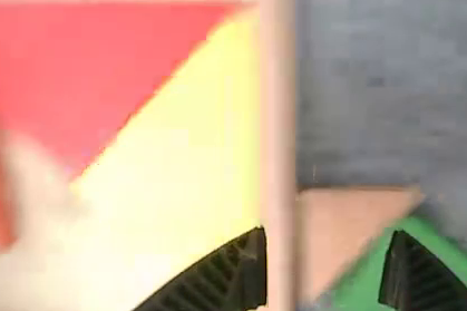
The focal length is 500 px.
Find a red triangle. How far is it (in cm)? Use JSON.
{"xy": [61, 69], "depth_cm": 13.5}
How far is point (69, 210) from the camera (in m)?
0.151
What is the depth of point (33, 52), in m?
0.134
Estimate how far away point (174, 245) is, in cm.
15.2
